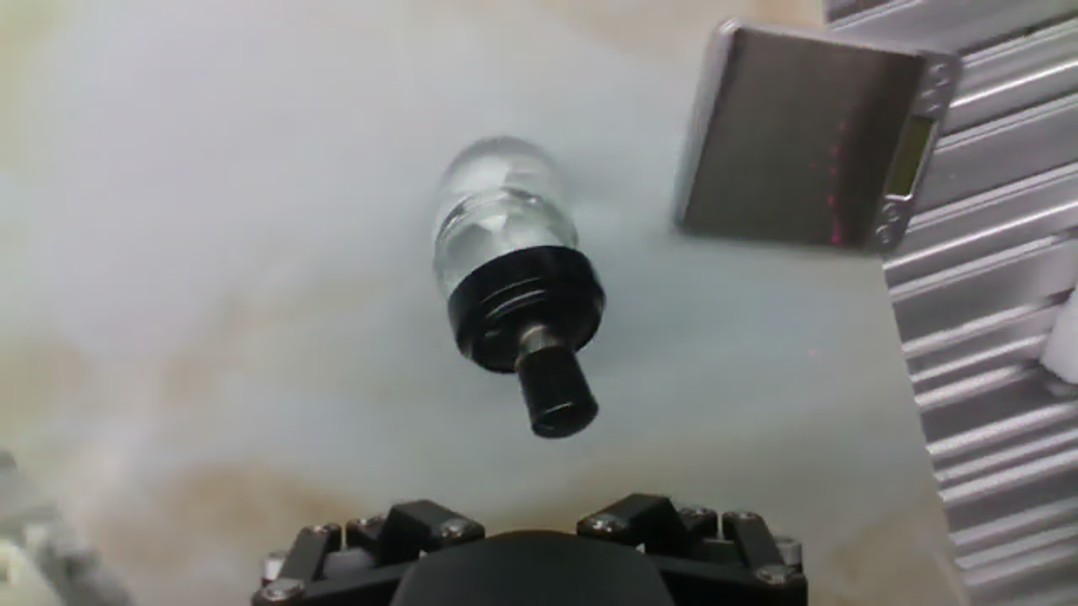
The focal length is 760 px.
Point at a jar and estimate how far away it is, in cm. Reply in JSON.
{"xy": [490, 206], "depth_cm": 31.5}
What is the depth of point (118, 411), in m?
0.44
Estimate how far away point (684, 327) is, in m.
0.44
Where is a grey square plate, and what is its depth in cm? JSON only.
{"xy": [805, 137], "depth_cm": 38.6}
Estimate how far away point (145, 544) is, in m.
0.48
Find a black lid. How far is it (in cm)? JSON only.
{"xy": [524, 312], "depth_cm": 29.4}
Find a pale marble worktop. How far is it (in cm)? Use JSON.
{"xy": [221, 253], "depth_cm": 40.9}
